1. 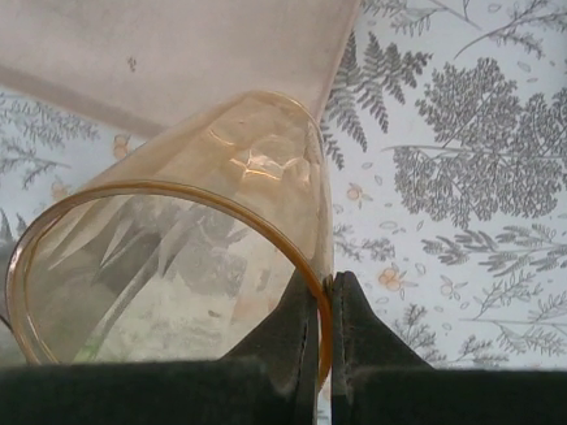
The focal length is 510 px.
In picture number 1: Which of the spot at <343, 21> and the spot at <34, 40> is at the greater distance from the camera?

the spot at <34, 40>

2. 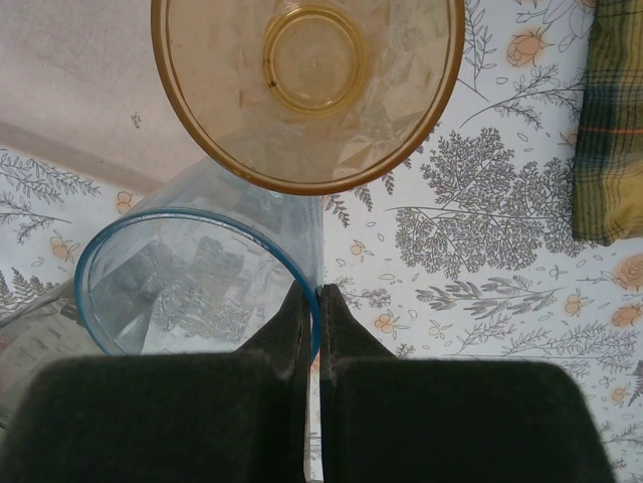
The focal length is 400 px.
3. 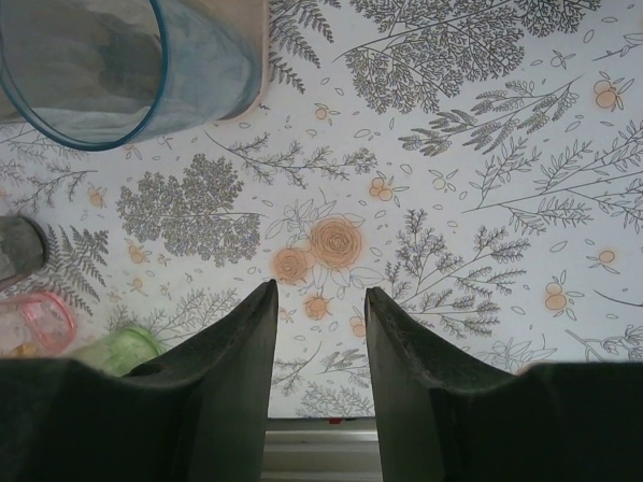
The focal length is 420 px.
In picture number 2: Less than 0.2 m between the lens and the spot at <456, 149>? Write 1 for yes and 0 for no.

0

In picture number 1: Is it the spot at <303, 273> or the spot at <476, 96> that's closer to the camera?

the spot at <303, 273>

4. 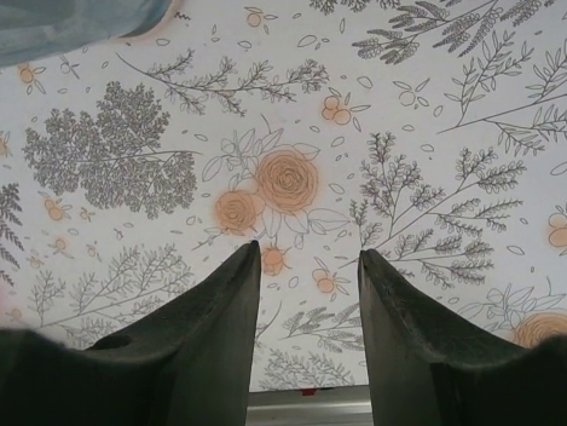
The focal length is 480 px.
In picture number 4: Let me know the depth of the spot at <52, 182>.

0.342 m

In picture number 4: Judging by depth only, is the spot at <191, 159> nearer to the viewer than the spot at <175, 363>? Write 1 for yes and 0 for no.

0

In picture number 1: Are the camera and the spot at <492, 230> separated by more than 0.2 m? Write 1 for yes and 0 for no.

1

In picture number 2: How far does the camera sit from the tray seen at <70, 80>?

0.235 m

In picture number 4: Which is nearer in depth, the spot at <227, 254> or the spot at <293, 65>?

the spot at <293, 65>

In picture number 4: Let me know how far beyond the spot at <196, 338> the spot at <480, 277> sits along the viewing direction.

0.192 m

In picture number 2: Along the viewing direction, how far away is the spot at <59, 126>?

0.245 m

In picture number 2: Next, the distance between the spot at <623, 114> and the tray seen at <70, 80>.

0.322 m

